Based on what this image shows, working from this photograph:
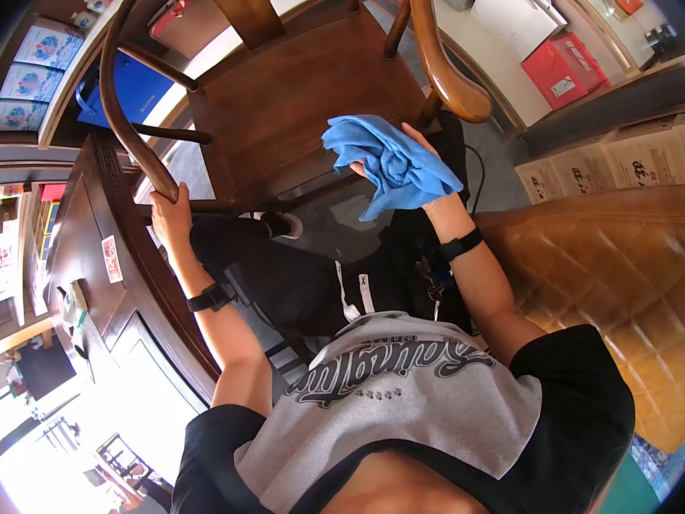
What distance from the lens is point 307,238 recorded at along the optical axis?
102.7 cm

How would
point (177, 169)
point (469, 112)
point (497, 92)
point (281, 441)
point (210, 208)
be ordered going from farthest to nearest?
point (177, 169)
point (497, 92)
point (210, 208)
point (469, 112)
point (281, 441)

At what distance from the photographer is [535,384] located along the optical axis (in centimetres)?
14.1

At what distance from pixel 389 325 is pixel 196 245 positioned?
56.3 cm

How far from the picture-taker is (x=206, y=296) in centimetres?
33.6

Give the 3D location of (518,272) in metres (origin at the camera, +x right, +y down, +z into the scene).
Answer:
(0.280, 0.024, 0.351)

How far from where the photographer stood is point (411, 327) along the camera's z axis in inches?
12.35

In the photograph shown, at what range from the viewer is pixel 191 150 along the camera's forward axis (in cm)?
101.5

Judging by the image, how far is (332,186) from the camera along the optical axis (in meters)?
0.954

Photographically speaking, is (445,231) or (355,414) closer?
(355,414)

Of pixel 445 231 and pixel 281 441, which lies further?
pixel 445 231

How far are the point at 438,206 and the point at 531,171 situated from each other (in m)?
0.775

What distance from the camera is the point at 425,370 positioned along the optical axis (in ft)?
0.715

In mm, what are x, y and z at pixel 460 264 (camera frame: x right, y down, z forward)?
(173, 11, 360)

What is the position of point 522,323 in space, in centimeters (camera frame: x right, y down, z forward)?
(21.1, 7.7, 24.9)

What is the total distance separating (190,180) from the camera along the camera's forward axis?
104.1cm

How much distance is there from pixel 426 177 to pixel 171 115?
101.2cm

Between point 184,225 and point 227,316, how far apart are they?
6.08 inches

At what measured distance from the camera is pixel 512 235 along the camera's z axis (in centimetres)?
33.3

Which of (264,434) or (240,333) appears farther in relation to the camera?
(240,333)

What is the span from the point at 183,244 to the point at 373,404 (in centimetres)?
32.9

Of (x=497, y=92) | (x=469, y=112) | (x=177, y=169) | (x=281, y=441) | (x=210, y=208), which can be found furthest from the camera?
(x=177, y=169)

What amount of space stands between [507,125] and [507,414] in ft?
3.317
